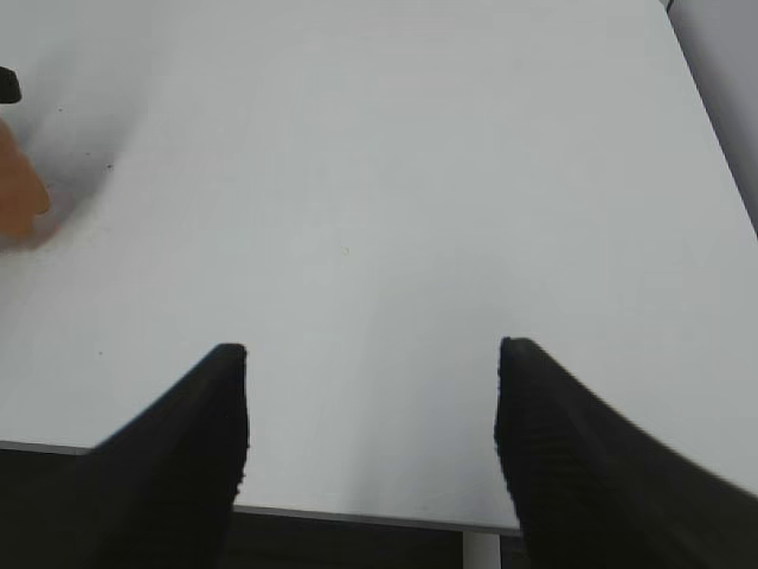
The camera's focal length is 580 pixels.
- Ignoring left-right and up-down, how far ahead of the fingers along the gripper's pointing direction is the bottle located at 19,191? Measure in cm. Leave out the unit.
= 28.1
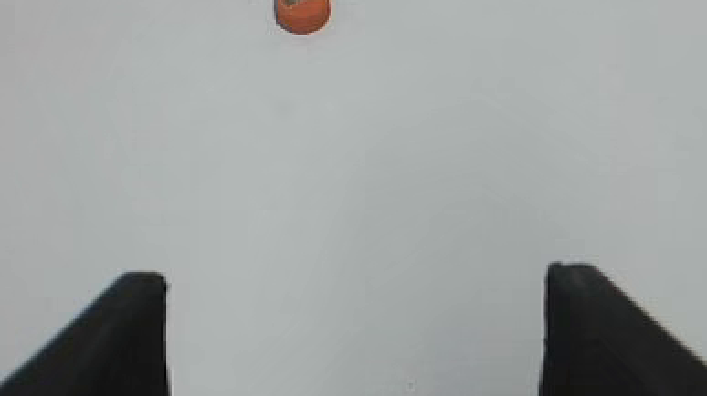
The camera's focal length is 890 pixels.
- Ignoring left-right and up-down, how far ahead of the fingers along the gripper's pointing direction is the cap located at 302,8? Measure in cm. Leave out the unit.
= 34.9
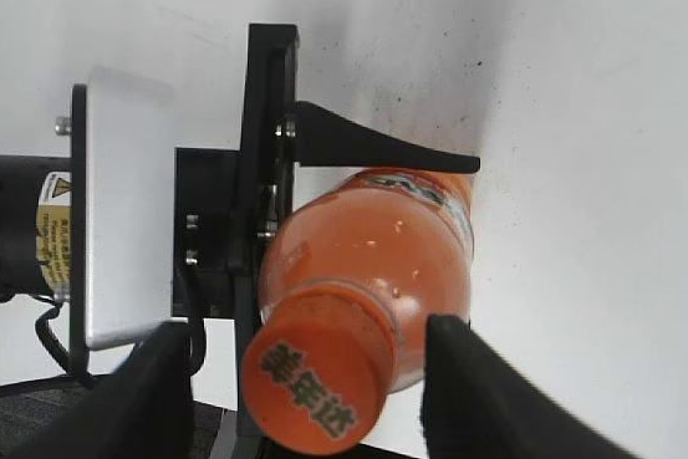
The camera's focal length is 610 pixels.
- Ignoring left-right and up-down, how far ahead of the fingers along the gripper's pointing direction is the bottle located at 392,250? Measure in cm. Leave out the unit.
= 3.2
